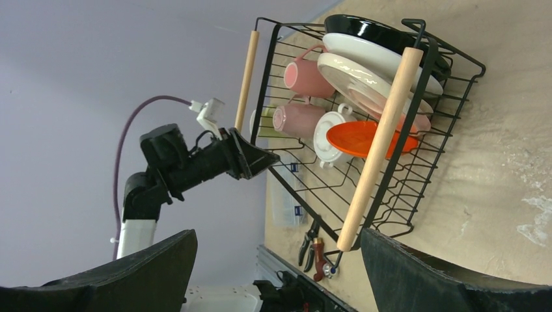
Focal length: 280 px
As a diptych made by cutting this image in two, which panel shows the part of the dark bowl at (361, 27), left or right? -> right
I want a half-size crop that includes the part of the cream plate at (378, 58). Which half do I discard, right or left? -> left
